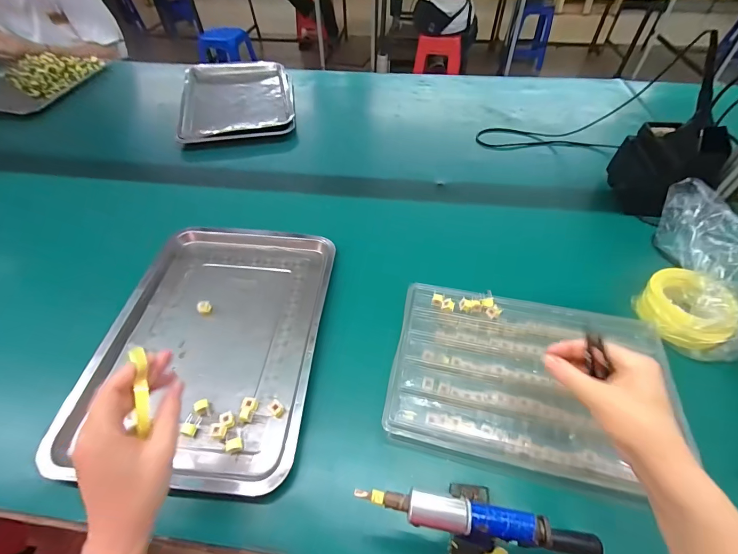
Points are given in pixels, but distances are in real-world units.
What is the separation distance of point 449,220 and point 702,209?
56.8cm

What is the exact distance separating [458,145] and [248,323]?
0.741m

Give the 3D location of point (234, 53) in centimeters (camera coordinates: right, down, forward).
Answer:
(-81.6, -135.2, 206.5)

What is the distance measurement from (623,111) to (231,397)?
1.154m

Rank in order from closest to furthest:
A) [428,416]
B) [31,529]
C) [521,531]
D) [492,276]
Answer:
[521,531], [428,416], [31,529], [492,276]

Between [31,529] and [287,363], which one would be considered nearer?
[287,363]

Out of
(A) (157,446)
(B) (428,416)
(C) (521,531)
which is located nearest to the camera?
(C) (521,531)

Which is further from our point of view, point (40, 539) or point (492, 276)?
point (492, 276)

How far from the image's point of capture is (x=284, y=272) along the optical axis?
1.863ft

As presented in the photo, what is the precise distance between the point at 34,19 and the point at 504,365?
1.761 meters

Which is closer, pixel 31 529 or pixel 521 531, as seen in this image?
pixel 521 531

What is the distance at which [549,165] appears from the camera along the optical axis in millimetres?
880

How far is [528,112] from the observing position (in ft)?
2.896

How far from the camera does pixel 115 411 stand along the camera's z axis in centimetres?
28.0

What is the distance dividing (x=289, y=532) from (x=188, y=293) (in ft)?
1.201

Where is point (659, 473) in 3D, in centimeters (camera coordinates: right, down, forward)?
(22.5, 15.2, 26.3)

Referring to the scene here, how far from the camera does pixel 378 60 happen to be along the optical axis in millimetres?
2463

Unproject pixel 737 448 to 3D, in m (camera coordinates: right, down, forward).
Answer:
(0.422, 0.195, 0.390)

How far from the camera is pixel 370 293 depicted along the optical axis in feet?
3.403

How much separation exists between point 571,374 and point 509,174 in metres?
0.738

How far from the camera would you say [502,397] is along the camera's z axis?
419 millimetres

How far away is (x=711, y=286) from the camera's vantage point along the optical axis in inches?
17.90

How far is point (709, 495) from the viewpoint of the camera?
0.795 ft
